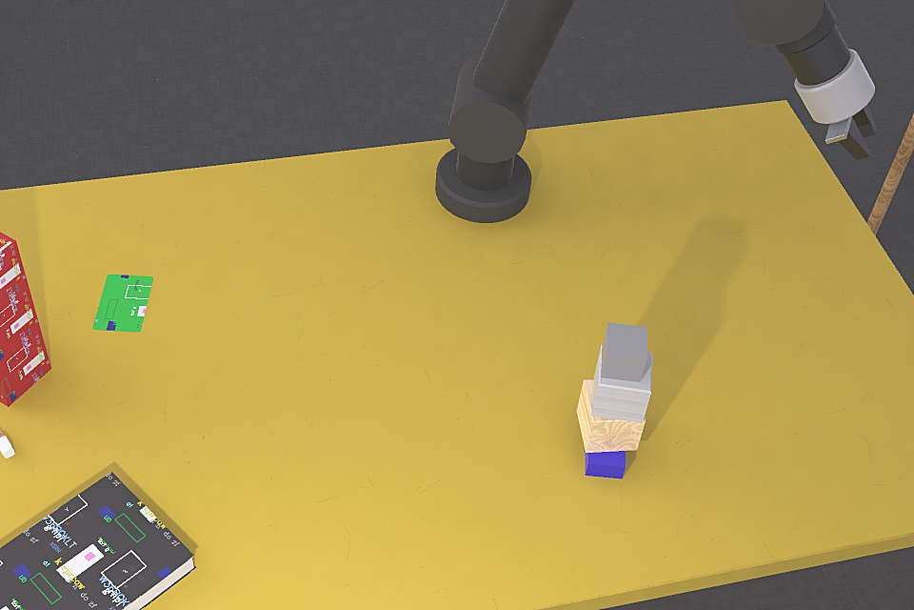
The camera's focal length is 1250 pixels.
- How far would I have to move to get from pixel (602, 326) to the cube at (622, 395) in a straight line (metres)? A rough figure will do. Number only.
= 0.2
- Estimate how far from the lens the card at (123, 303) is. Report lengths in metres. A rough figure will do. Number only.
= 1.4
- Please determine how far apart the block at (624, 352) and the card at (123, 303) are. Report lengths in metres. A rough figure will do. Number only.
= 0.6
